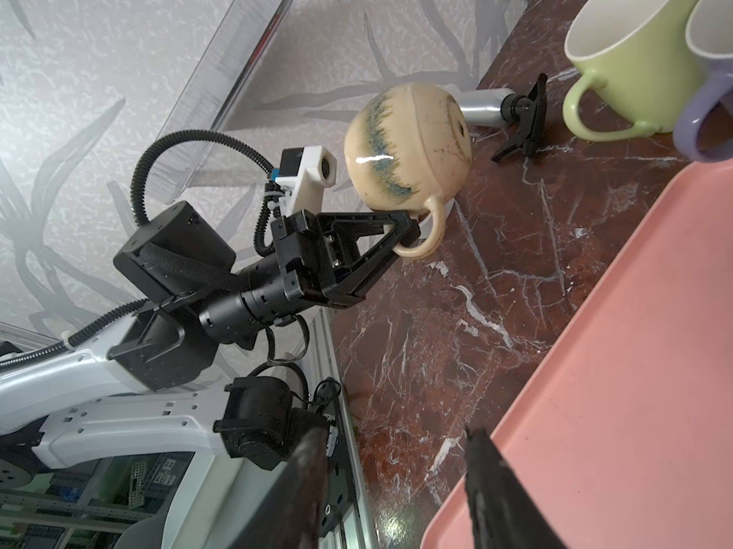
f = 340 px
Move the end effector until it points at the mug near (625, 46) — how far in each direction, sideways and vertical?
6.2 inches to the right, 3.9 inches up
At what distance from the camera does the mug near (625, 46) appear?
8.8 inches
Would a 2 inches advance of the TCP along its approach vector fall short of the pink tray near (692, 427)?
yes
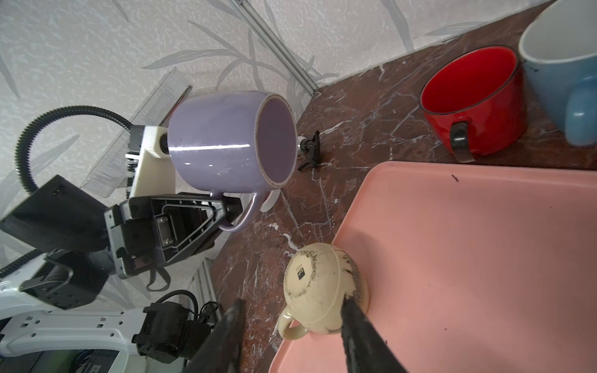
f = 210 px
Move the end effector until it points at the red mug near (457, 114) — how far in each direction, sideways and vertical?
7.0 inches to the right, 2.1 inches up
At what distance from the camera does the lilac mug near (231, 132) appear?
6.1 inches
Would a 3 inches advance of the TCP along its approach vector fall short of the red mug near (457, 114)?
yes
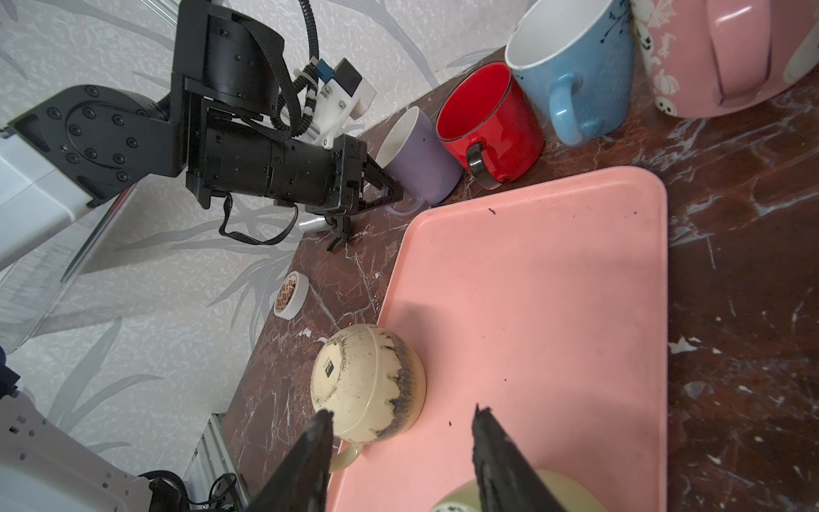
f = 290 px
Move the end effector until it points at the blue flowered mug near (570, 48) — how far in each direction, sideways and vertical?
4.7 inches to the right, 4.7 inches up
At what distance from the camera does the blue flowered mug near (570, 48) appear?
7.8 inches
Would a 3 inches advance of the TCP along its approach vector fall short of the pink tray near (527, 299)?
yes
